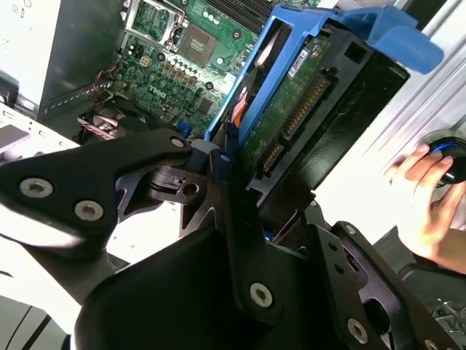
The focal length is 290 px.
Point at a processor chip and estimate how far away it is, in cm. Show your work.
Location: (198, 45)
Endpoints: (183, 39), (212, 53)
Apparent size = √((212 - 183)² + (53 - 39)²) = 32 px
Actual size ≈ 4.2 cm
Depth = focal length × actual size / apparent size = 290 × 4.2 / 32 = 38.1 cm
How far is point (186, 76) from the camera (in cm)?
39.5
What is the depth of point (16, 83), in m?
0.279
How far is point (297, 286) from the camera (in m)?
0.083
